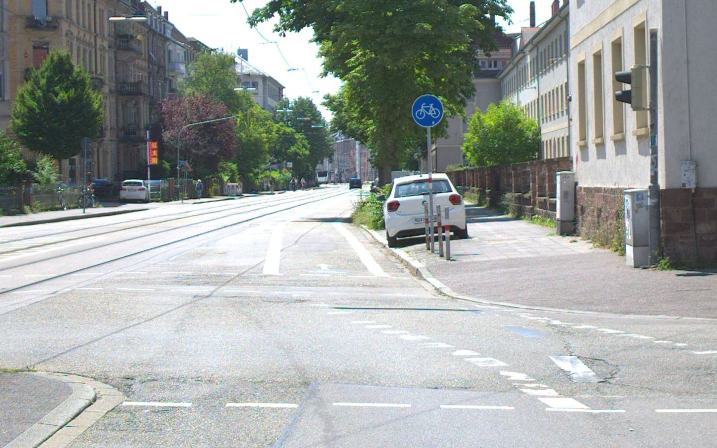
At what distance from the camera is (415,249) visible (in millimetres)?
34414

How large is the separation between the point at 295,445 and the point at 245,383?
2.59 m

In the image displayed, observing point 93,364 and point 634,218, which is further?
point 634,218

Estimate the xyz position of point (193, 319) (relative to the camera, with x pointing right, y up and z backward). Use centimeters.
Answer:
(-174, -100, -1801)

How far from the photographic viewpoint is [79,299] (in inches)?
809

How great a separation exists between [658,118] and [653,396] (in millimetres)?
14179

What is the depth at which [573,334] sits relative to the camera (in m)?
16.3

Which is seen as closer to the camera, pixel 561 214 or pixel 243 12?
pixel 561 214

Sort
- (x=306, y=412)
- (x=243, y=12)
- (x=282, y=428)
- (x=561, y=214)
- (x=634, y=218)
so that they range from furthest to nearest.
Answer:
(x=243, y=12) → (x=561, y=214) → (x=634, y=218) → (x=306, y=412) → (x=282, y=428)

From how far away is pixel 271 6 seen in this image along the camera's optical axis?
65.4 metres

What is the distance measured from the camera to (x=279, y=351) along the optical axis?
14469 mm

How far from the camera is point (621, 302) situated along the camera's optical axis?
20.3 metres

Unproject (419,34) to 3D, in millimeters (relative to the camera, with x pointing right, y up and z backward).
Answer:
(1849, 5680, -51357)

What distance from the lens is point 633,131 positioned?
2846cm

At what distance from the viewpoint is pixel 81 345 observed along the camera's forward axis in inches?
587

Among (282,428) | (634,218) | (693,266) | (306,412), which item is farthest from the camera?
(634,218)

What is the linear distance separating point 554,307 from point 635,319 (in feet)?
5.71

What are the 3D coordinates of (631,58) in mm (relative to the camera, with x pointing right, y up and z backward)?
(4590, 2754, -28470)

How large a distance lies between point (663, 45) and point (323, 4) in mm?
34483

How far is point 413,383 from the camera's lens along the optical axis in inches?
494

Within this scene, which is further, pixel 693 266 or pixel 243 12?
pixel 243 12

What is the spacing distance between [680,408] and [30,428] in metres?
4.35

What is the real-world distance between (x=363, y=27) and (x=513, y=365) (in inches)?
1528
